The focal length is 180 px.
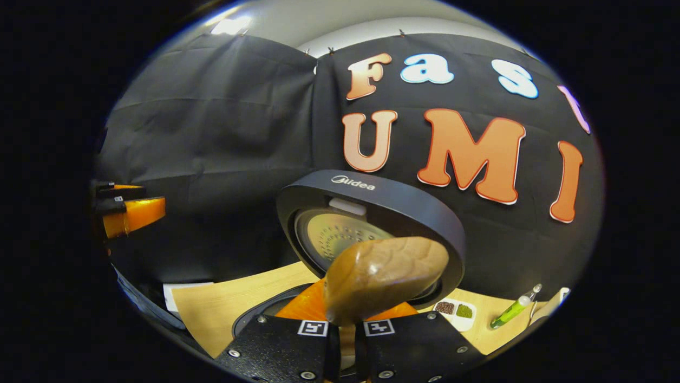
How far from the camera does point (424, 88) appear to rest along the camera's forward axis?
0.475 metres

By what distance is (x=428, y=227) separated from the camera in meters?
0.080

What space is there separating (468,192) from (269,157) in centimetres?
89.5

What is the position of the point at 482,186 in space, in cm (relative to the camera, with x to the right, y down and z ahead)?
(44.7, -2.1, 40.6)

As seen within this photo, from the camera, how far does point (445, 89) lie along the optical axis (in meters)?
0.426

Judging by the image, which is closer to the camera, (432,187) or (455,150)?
(455,150)

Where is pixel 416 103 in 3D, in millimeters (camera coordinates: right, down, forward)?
(276, -368, 509)

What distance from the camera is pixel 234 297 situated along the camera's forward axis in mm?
322

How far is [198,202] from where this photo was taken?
0.656 meters

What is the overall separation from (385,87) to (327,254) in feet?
2.373

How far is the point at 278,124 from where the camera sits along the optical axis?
2.656 ft

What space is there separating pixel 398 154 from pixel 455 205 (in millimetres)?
289

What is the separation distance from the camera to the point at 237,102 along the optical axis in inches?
26.28

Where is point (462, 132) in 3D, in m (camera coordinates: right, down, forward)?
(0.395, -0.220, 0.429)

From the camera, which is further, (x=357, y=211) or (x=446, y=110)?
(x=446, y=110)

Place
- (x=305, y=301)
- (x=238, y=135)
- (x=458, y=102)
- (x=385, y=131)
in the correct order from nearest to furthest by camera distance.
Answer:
(x=305, y=301), (x=458, y=102), (x=385, y=131), (x=238, y=135)

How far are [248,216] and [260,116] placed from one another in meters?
0.616

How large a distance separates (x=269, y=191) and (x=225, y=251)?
51.6 centimetres

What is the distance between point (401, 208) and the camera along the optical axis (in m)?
0.089

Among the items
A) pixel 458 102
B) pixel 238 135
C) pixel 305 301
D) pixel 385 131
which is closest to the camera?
pixel 305 301

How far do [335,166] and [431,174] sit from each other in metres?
0.451

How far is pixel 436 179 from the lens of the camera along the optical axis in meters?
0.513

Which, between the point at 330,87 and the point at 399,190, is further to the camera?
the point at 330,87
